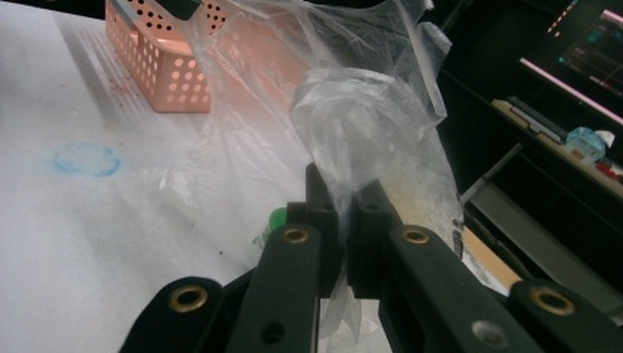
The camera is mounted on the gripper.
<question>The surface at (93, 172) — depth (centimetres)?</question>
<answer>27.7</answer>
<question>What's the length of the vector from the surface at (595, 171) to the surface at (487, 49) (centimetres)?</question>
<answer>103.9</answer>
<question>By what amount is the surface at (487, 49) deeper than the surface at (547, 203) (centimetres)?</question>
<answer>34.2</answer>
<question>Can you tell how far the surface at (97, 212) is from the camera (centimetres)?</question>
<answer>25.2</answer>
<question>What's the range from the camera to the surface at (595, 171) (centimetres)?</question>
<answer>100.7</answer>
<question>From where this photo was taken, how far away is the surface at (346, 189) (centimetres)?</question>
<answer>9.2</answer>
